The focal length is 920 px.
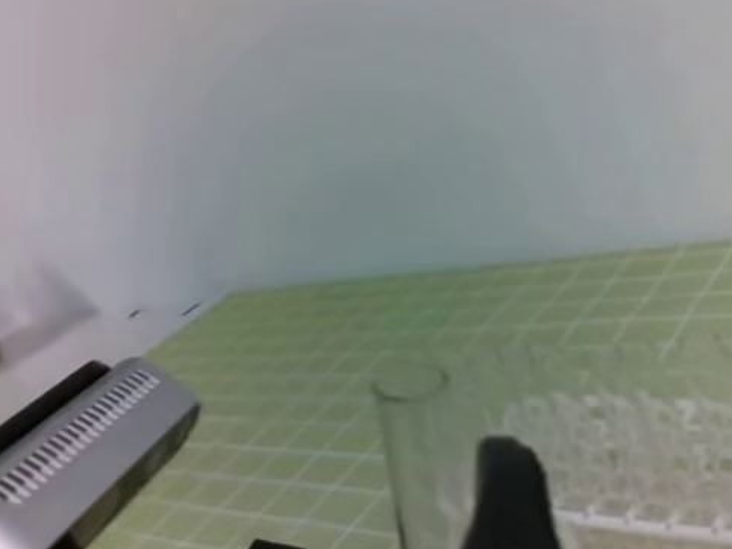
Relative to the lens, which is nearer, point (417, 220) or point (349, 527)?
point (349, 527)

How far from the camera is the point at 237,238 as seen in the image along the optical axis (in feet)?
4.01

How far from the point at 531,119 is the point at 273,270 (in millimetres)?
456

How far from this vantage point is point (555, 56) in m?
0.83

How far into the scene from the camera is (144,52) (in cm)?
114.4

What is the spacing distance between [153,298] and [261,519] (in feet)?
2.59

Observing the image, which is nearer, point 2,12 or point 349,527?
point 349,527

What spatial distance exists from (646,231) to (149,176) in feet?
2.26

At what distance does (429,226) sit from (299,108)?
198 millimetres

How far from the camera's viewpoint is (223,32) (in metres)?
1.05

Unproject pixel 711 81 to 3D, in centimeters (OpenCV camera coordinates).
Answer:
(28.3, -15.8, 76.8)

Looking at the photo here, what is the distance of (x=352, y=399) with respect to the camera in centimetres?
80.6

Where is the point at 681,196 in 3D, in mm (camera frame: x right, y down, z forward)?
(282, -70, 832)

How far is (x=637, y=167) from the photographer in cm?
84.3

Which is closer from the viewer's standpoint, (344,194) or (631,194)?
(631,194)

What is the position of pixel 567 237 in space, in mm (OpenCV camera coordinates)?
(201, -37, 923)

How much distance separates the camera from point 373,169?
1.02 m

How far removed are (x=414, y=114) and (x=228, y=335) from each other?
1.172 feet

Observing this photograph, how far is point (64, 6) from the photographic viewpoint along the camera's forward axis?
3.914ft

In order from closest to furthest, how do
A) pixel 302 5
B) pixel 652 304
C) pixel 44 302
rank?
pixel 652 304 < pixel 302 5 < pixel 44 302

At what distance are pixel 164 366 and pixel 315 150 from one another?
312mm

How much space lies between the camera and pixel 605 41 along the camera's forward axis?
80.0 centimetres

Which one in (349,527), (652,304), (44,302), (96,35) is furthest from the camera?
(44,302)
